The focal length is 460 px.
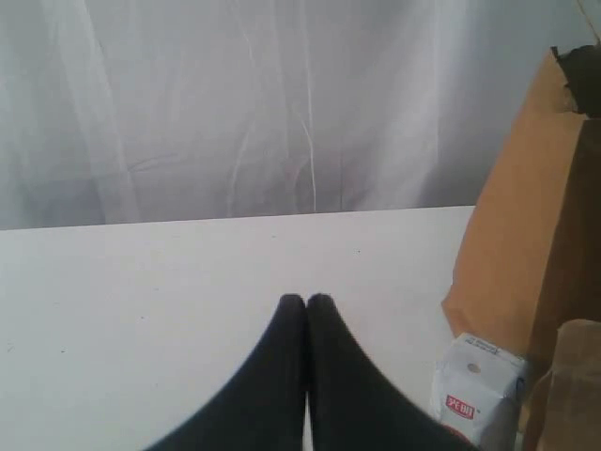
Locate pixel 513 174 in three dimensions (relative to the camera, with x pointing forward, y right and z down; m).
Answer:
(0.313, 0.143, -0.020)

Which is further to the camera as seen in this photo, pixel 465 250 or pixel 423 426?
pixel 465 250

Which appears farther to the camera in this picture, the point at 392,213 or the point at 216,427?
the point at 392,213

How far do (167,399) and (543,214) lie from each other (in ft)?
1.07

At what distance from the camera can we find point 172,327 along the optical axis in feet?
1.59

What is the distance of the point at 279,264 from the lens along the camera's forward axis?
597 mm

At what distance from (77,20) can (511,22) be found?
2.139 feet

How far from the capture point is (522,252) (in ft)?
0.98

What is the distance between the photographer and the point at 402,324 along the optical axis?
0.48 metres

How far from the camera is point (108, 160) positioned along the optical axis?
0.78 meters

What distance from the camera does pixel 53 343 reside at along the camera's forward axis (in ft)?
1.53

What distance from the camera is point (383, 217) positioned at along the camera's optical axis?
0.72 m

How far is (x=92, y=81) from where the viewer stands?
2.374ft

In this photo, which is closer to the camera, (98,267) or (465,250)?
(465,250)

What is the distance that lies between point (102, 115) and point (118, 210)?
167 millimetres

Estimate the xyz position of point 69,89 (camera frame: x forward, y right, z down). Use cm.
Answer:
(72.7, -35.9, -17.8)

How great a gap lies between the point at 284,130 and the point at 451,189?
31.5 cm

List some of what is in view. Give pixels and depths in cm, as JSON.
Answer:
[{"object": "carton", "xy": [474, 385], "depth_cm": 26.8}, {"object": "bag", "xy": [535, 236], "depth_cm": 28.3}]
